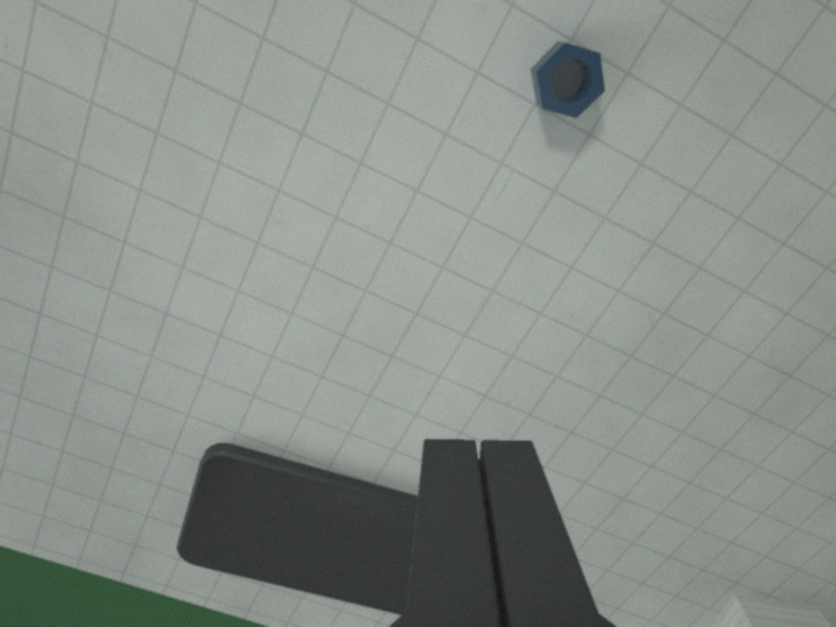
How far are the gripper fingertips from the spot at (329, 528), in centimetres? Estimated at 18.8 cm.
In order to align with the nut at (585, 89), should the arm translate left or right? I'd say right.
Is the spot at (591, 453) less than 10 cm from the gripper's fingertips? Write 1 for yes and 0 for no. 0
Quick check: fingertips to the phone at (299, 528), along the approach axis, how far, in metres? Estimated 0.124 m.
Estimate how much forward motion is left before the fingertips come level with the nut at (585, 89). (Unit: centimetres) 12.1 cm or so.
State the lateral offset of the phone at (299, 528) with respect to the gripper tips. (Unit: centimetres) Should be 6.2 cm left.
